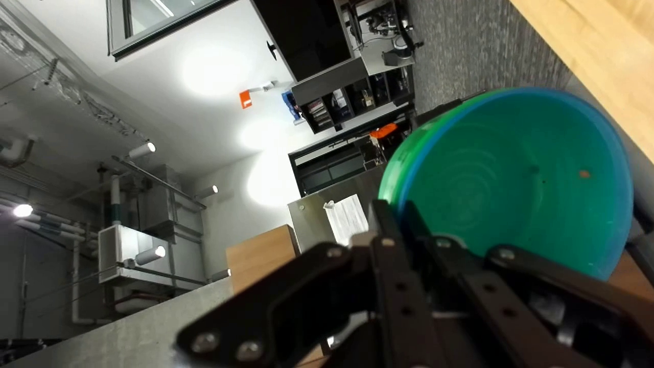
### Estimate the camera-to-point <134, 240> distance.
426 cm

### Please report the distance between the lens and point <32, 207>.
412 cm

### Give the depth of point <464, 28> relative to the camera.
272 cm

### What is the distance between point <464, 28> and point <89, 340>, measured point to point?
446 cm

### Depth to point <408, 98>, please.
493 cm

